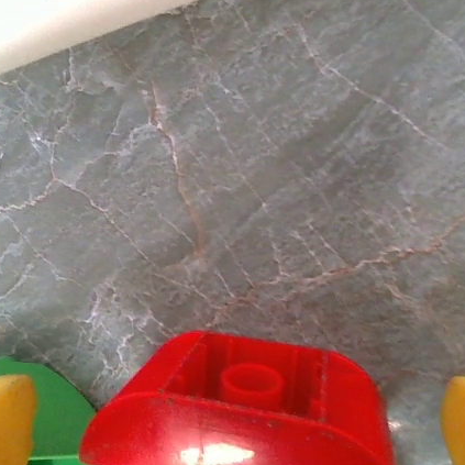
Tap the red curved brick at <245, 417> on its side nearest the green brick at <48, 439>. Does it scoot right or left as the camera sees it?
Options: left | right
right
If someone behind the camera can't find the green brick at <48, 439>, should I say check to the right or left of the red curved brick at <245, 417>?
Options: left | right
left
